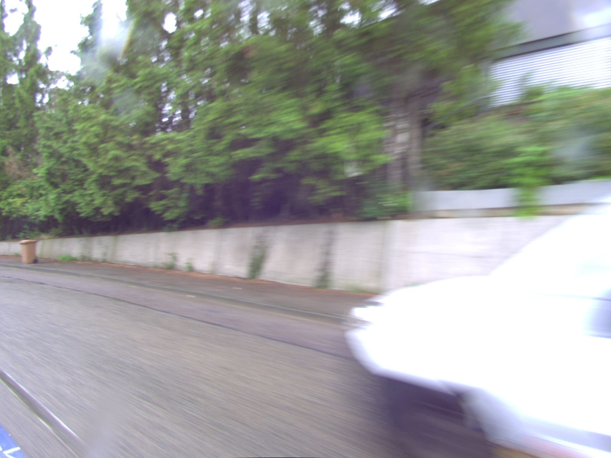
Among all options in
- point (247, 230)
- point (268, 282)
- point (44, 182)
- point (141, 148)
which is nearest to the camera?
point (268, 282)

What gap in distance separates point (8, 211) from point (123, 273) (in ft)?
32.5

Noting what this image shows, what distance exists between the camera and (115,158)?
10.2 m

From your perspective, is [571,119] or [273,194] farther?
[273,194]

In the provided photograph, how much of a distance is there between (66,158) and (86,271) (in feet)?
16.3

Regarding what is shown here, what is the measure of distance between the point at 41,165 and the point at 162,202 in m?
8.58

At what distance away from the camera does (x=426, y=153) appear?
9.32 m

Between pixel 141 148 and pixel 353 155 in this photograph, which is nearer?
pixel 353 155

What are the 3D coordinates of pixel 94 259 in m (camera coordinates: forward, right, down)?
(14.74, -8.40, 1.20)

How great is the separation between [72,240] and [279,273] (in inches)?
454

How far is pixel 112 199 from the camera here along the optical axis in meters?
11.4

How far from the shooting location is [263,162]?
8378 millimetres

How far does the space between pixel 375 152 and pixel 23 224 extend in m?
19.4

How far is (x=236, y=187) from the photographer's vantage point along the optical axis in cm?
1021

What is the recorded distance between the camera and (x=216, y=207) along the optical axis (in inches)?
431

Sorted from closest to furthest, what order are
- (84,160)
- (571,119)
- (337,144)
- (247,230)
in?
1. (337,144)
2. (571,119)
3. (247,230)
4. (84,160)

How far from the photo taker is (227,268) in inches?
411

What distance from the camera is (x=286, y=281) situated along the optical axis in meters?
9.07

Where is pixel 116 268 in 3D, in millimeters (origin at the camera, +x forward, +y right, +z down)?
(12897, -6573, 1325)

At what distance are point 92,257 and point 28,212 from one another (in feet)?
10.8

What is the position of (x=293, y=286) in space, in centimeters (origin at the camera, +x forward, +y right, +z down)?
(884, -28, 130)

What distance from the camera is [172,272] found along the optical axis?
11471 millimetres
